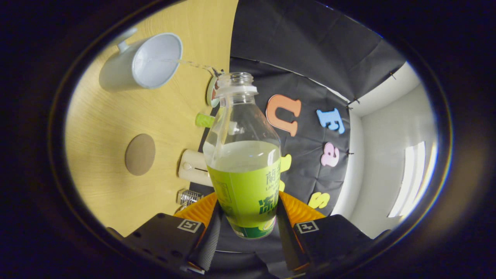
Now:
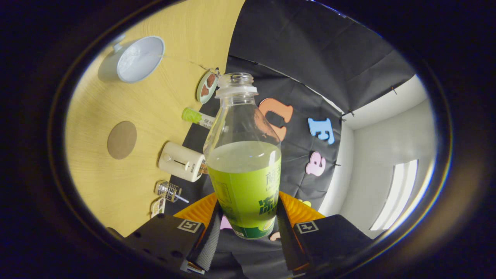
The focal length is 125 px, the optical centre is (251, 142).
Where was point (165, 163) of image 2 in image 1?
[186, 172]
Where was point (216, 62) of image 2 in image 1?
[219, 64]
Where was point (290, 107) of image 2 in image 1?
[298, 101]
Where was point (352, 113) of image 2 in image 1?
[357, 101]
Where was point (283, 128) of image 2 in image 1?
[294, 123]
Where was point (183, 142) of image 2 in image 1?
[198, 148]
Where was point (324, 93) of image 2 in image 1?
[327, 84]
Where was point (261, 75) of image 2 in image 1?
[264, 72]
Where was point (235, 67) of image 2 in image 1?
[238, 67]
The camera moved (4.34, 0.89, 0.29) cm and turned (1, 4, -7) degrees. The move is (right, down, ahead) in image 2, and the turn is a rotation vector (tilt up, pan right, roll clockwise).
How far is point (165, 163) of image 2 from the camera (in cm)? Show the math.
Match in image 1: (186, 172)
Lens distortion: too large to triangulate
Depth ≈ 38.8 cm
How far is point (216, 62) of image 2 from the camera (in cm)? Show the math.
Match in image 1: (219, 64)
Lens distortion: too large to triangulate
Depth ≈ 52.3 cm
